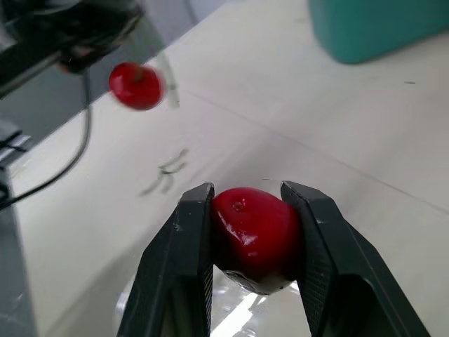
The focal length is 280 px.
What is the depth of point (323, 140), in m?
0.345
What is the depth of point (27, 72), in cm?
14.8
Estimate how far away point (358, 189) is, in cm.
28.8
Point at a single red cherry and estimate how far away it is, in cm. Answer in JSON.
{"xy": [255, 231], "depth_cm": 7.3}
